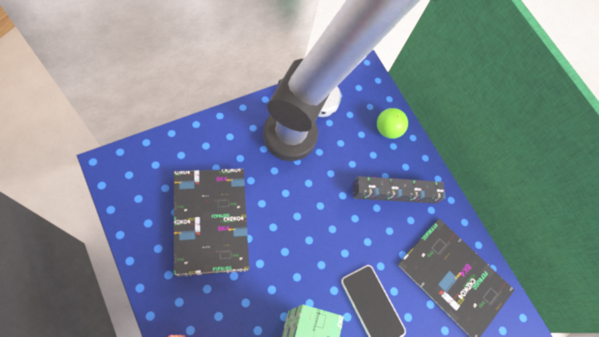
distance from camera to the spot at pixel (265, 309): 0.83 meters
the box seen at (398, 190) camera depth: 0.91 meters
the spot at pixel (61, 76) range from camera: 1.07 meters
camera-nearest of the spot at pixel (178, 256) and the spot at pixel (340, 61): the spot at pixel (340, 61)
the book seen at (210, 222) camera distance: 0.85 meters
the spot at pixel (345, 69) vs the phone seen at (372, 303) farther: the phone seen at (372, 303)
